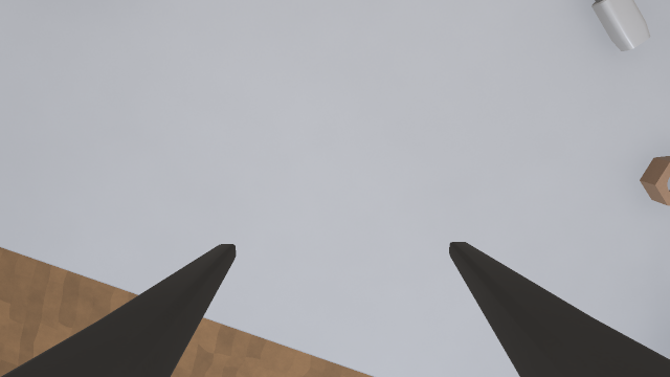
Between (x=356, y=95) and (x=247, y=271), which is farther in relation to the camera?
(x=247, y=271)

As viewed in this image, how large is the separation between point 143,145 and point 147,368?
130mm

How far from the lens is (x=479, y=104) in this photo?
17.8 centimetres

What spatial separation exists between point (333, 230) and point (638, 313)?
15.1 centimetres

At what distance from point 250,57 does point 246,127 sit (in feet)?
0.10

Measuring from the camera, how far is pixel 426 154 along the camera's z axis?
184 mm

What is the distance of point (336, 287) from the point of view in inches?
7.94

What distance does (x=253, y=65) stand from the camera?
0.590 ft

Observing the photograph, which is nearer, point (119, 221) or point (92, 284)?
point (119, 221)

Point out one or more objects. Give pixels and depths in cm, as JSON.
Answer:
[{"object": "plug", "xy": [622, 22], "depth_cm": 15.9}]

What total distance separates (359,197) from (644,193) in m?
0.13

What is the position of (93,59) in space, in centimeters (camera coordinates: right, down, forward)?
(-10.8, -5.8, 18.3)

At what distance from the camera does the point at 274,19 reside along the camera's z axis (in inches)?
6.89

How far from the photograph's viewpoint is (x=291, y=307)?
205mm

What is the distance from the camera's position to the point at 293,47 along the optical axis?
0.18 metres

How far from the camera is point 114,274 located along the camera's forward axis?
0.678 ft

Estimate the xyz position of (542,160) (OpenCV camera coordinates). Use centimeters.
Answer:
(9.3, -1.2, 18.2)

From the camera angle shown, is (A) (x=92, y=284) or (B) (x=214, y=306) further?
(A) (x=92, y=284)
